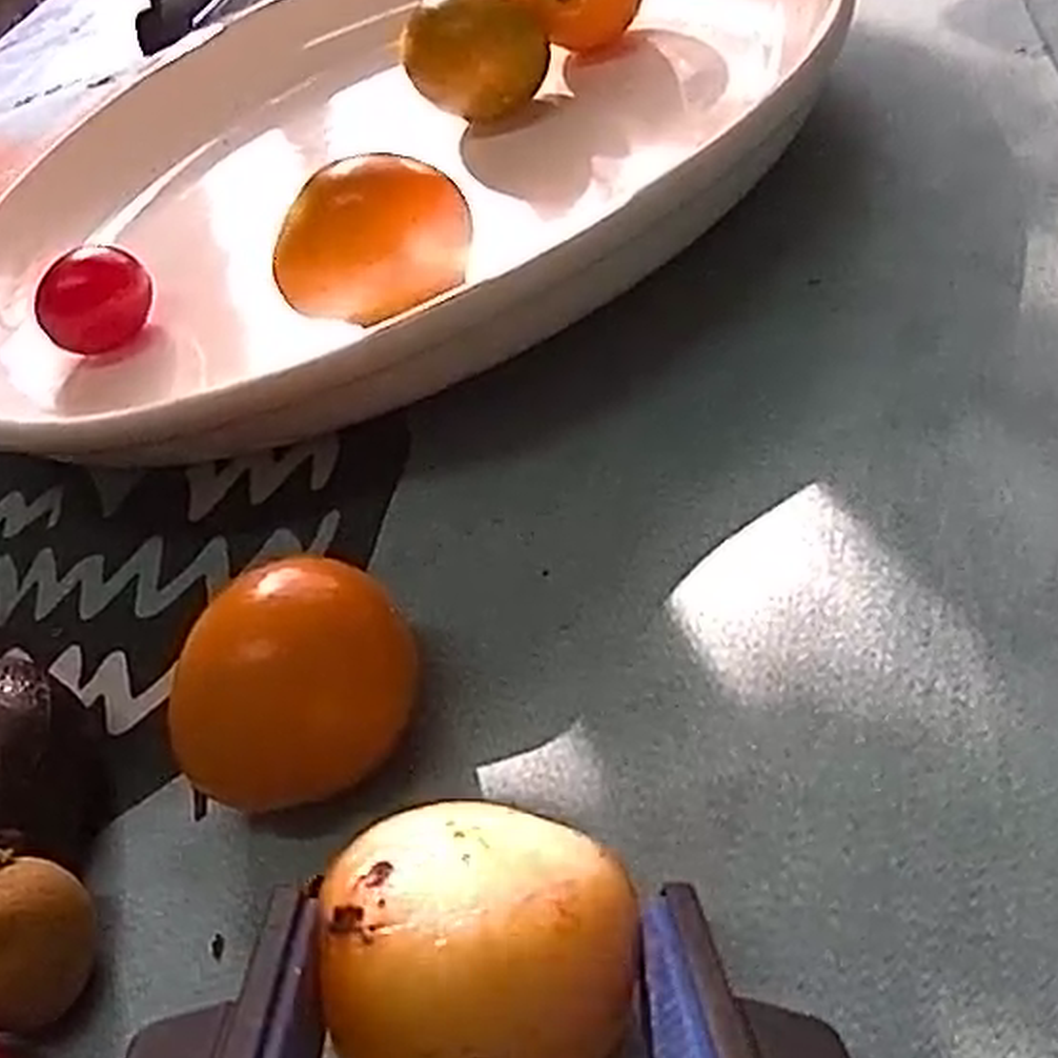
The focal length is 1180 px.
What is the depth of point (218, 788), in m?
0.17
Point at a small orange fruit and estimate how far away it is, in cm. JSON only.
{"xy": [300, 666], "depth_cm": 16.1}
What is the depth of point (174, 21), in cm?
50.3
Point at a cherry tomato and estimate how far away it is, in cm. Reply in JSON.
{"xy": [100, 296], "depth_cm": 27.1}
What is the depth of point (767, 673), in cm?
15.5
